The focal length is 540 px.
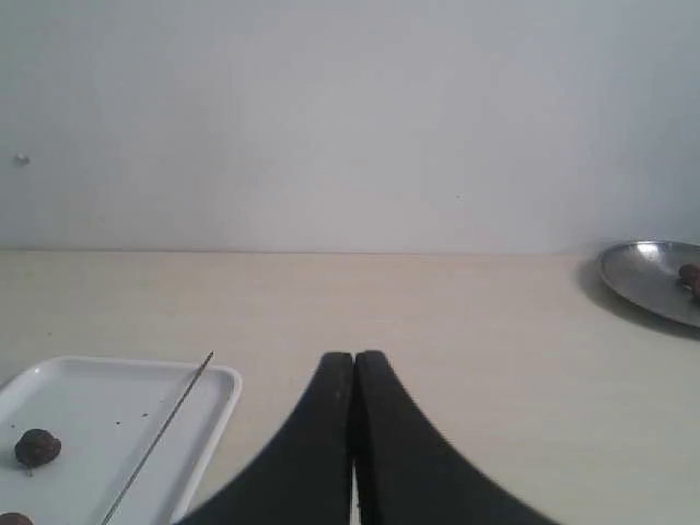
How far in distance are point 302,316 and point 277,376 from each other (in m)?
0.099

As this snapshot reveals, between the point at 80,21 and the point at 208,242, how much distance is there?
0.939 ft

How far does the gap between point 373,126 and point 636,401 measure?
1.245 feet

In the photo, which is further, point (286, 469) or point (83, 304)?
point (83, 304)

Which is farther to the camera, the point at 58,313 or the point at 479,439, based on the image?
the point at 58,313

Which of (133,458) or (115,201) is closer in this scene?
(133,458)

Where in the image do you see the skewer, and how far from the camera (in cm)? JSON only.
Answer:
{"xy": [161, 431], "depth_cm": 40.4}

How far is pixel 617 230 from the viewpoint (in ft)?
2.184

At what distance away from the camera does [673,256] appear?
0.646 meters

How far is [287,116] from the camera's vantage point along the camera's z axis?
2.047 ft

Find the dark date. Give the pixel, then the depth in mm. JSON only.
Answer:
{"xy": [36, 446], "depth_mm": 368}

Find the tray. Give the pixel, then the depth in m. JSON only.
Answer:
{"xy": [213, 421], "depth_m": 0.413}

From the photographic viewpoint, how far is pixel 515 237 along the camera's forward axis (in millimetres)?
677

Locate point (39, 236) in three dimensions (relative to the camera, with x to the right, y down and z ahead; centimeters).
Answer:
(-40.3, -0.6, 71.3)

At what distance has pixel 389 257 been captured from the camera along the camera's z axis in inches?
27.03

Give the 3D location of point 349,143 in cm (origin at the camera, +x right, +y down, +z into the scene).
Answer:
(0.2, -11.5, 63.4)

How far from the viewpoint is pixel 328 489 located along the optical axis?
6.8 cm

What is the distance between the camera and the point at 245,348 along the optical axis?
1.654 feet

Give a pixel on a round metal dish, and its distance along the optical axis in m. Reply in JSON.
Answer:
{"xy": [645, 279], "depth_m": 0.614}

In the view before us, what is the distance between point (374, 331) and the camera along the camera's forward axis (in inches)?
20.77

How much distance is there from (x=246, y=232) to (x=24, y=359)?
28.4 cm
